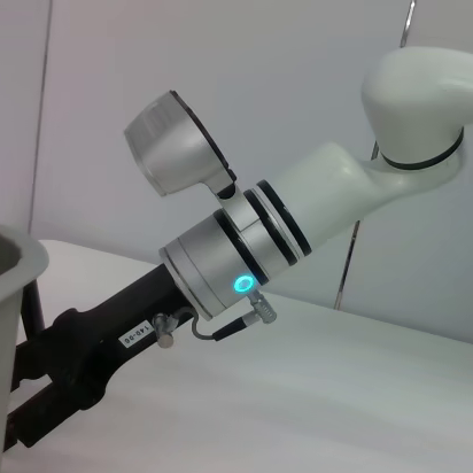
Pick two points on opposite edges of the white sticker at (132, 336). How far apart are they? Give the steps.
Physical size ~ 2.0 cm
Opposite edges: (122, 343), (150, 325)
Size in the image = sqrt((150 - 122)**2 + (343 - 325)**2) = 33 px
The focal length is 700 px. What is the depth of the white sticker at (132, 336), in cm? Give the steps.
Distance = focal length * physical size / size in the image = 700 * 2.0 / 33 = 42.4 cm
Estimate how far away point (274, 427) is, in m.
0.547
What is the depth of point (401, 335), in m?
0.787
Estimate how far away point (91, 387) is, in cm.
42.5
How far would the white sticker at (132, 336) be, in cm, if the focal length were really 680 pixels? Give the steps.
Distance = focal length * physical size / size in the image = 680 * 2.0 / 33 = 41.2 cm
